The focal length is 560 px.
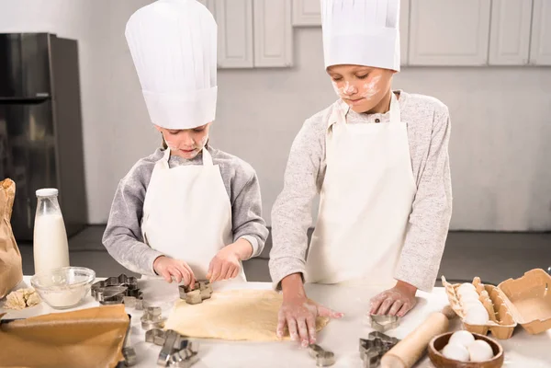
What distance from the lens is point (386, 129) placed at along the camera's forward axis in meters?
1.25

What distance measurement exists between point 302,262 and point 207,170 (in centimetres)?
35

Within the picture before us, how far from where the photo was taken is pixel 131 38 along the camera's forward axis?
1.24m

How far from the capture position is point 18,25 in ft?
11.6

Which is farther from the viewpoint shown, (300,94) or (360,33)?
(300,94)

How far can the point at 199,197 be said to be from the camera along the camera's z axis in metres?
1.36

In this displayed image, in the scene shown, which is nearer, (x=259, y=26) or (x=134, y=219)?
(x=134, y=219)

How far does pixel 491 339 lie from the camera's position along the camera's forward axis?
887 millimetres

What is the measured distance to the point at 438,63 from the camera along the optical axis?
3588mm

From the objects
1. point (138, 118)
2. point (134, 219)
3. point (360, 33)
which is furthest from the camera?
point (138, 118)

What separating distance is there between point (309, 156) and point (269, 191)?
2.68 metres

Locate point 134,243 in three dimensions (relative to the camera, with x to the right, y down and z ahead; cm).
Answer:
(-33, 14, 132)

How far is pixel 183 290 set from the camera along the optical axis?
1.16 metres

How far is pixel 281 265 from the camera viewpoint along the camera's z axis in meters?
1.17

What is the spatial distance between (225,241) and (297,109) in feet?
8.21

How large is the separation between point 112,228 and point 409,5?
9.18 feet

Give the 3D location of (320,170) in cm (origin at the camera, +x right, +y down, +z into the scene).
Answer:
(10, -3, 130)

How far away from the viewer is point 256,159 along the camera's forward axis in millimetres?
3906

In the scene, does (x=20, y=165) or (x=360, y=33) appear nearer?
(x=360, y=33)

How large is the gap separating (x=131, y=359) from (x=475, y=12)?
3318mm

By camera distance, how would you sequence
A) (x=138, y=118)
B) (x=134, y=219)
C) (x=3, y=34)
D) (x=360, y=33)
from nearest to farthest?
(x=360, y=33) < (x=134, y=219) < (x=3, y=34) < (x=138, y=118)

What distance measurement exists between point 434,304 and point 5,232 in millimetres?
915

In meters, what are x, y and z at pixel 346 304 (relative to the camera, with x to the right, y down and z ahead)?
(0.14, 0.24, 1.13)
